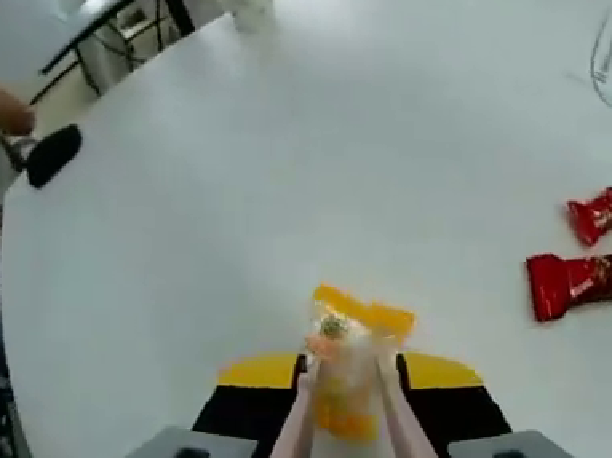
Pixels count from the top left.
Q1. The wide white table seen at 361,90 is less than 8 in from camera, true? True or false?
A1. false

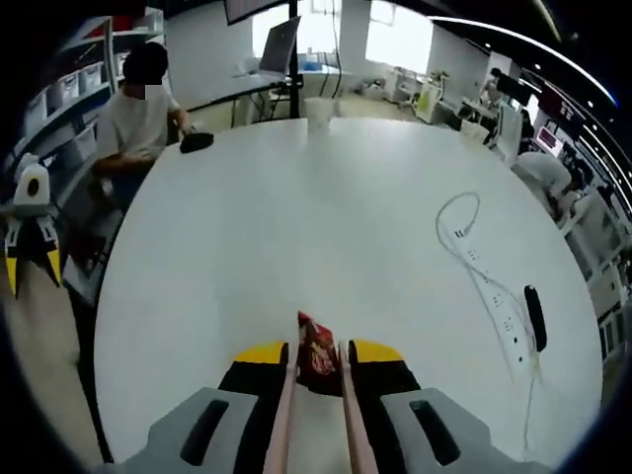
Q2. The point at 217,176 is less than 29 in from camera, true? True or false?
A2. true

